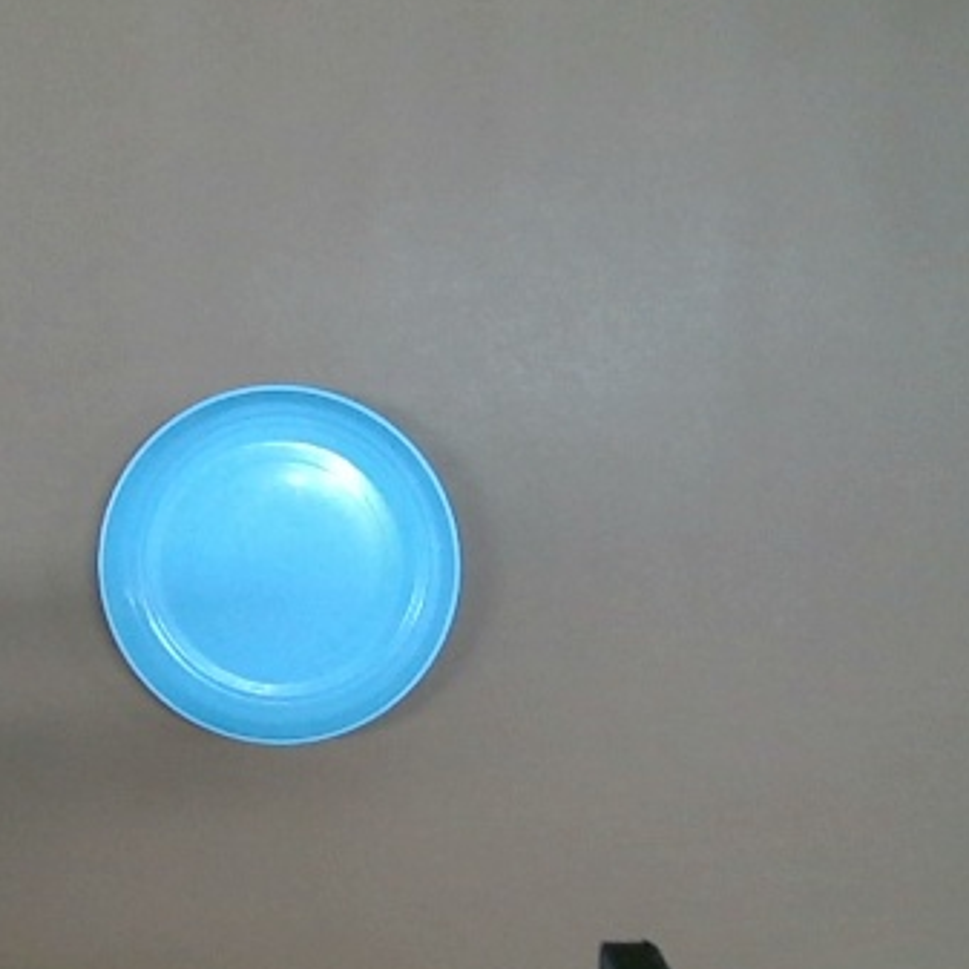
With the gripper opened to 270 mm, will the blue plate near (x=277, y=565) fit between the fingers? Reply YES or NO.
YES
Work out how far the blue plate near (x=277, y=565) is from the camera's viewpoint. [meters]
0.626 m
